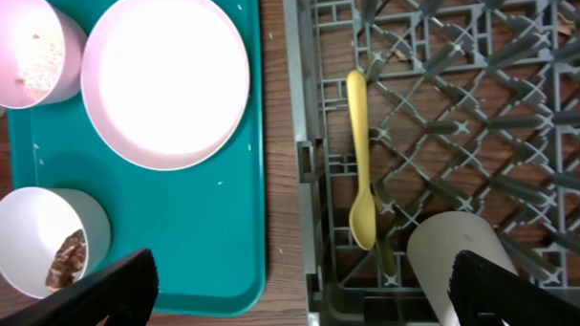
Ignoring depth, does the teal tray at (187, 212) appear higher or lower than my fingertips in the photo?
higher
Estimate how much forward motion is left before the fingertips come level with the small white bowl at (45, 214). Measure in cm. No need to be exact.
22
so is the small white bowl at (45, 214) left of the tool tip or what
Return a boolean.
true
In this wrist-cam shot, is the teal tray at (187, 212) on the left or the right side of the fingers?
left
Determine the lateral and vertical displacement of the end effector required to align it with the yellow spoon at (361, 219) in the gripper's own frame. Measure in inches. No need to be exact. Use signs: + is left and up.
(-2, -4)
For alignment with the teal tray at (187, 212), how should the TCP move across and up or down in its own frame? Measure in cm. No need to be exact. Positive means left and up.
(13, -13)
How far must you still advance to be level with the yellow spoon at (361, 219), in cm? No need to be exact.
15
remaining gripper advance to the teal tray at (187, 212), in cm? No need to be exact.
21
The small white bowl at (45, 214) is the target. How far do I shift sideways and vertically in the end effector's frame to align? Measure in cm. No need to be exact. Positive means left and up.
(30, -14)
